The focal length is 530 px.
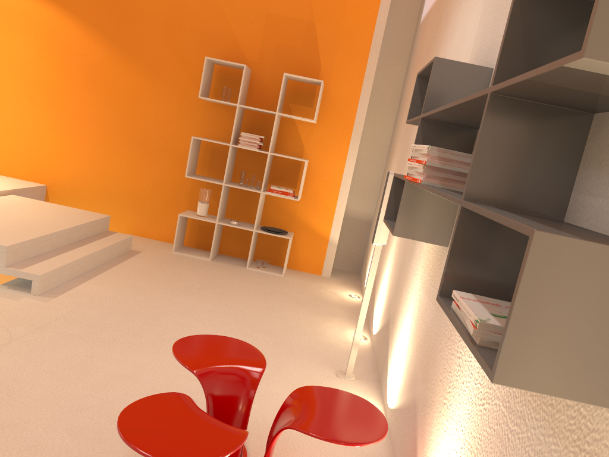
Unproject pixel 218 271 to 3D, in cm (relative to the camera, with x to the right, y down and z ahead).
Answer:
(-84, 42, 513)

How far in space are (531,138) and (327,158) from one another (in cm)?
440

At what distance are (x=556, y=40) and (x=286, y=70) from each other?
452 centimetres

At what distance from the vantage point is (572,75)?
0.91m

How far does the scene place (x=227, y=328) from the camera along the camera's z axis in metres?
3.74

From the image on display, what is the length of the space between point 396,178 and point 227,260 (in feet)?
10.5

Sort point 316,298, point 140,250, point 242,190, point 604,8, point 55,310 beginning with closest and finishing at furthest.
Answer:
point 604,8
point 55,310
point 316,298
point 140,250
point 242,190

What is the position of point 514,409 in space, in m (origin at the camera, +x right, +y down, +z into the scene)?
(0.54, 0.46, 1.35)

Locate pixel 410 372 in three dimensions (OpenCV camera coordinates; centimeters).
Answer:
(52, 71, 258)

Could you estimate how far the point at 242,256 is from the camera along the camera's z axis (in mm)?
5842

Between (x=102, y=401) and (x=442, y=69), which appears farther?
(x=102, y=401)

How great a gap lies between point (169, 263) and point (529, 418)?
166 inches

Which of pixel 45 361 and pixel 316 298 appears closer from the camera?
pixel 45 361

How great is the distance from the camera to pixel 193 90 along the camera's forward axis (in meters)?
5.60

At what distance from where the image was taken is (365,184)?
6145mm

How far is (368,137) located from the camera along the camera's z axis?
6061 millimetres

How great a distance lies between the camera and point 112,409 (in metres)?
2.46

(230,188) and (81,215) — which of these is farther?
(230,188)

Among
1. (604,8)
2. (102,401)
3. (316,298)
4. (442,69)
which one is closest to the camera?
(604,8)

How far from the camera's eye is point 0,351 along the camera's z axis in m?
2.77

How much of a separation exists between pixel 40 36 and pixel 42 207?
2010mm

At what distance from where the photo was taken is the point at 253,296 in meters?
4.60

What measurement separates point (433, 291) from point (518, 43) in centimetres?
142
